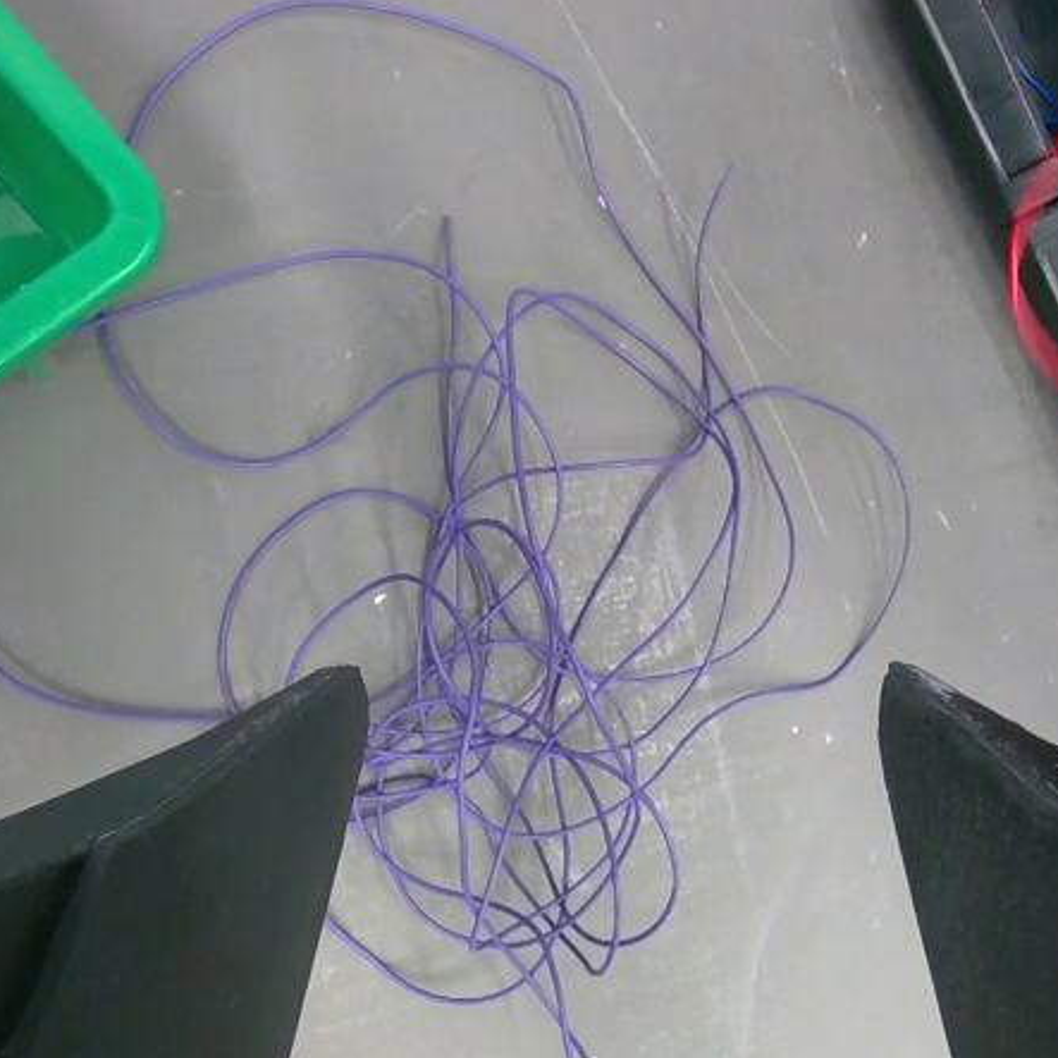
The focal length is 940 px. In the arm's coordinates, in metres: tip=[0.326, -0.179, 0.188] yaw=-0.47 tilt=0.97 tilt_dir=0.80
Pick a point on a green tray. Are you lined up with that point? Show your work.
Green tray: at (15, 216)
Where the gripper would land, going straight down: (409, 646)
Error right in the image ≈ -0.113 m
Error up in the image ≈ 0.122 m
Image right, in the arm's axes = (cos(yaw), sin(yaw)) = (cos(-0.47), sin(-0.47)) = (0.892, -0.453)
Image up, in the arm's axes = (-sin(yaw), cos(yaw)) = (0.453, 0.892)
Move = error right × image right + error up × image up = -0.113 × (0.892, -0.453) + 0.122 × (0.453, 0.892) = (-0.046, 0.160) m
New position = tip + move = (0.326, -0.179) + (-0.046, 0.160) = (0.280, -0.019) m
Length of the move = √((-0.046)² + 0.160²) = 0.166 m
Lined up (within 0.02 m)? 0.166 ≥ 0.02, so no
